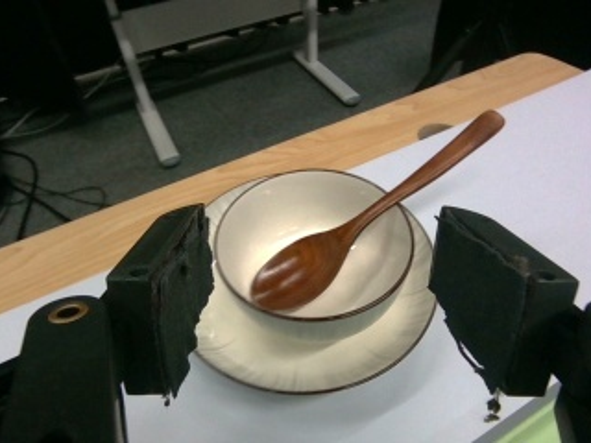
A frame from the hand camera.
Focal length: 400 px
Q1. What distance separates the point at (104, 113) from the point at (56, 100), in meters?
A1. 0.245 meters

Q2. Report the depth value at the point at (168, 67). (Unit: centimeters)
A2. 189.8 centimeters

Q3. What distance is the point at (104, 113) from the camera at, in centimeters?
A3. 165.2 centimeters

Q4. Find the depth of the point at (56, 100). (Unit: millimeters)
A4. 1415 millimeters

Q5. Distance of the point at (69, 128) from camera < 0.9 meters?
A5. No

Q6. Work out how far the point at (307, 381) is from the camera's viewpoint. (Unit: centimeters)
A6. 22.2 centimeters

